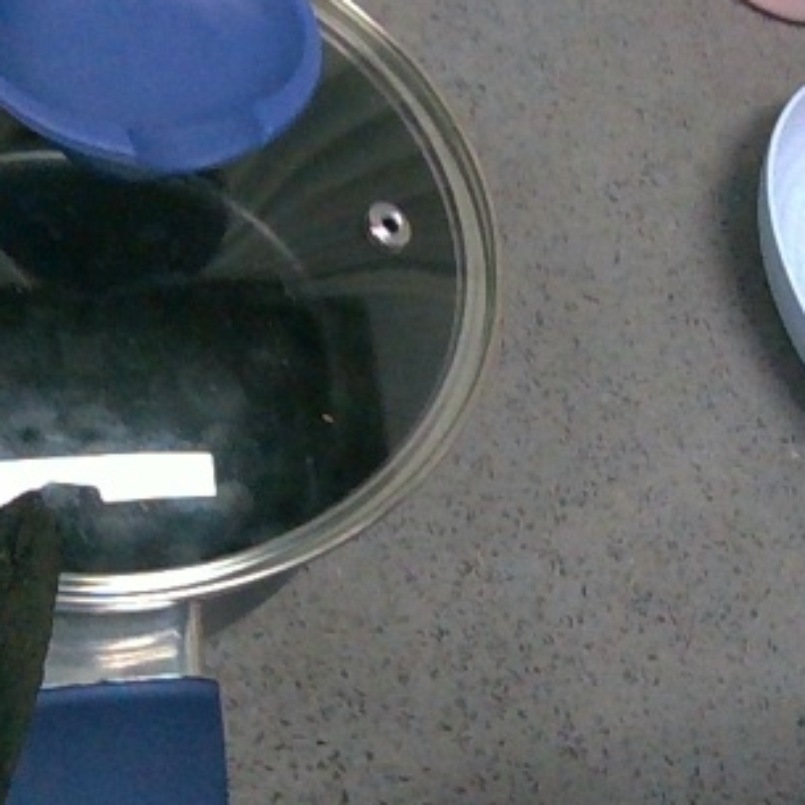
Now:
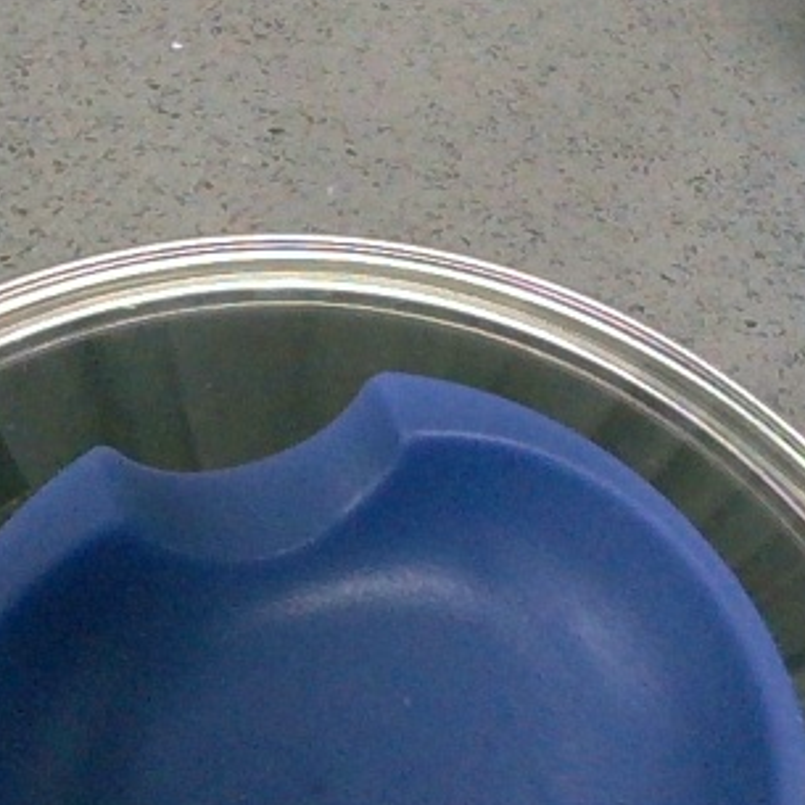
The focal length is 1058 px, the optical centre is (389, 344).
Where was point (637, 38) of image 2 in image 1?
out of view
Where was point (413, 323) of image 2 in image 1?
out of view
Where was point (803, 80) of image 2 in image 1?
out of view
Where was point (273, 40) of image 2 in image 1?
out of view
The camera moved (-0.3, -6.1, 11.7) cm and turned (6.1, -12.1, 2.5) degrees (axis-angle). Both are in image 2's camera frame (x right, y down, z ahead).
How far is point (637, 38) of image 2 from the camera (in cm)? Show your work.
Same point in image 1: out of view, so can't triangulate
Estimated depth ≈ 34.3 cm
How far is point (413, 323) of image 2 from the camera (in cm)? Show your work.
Same point in image 1: out of view, so can't triangulate
Estimated depth ≈ 15.1 cm
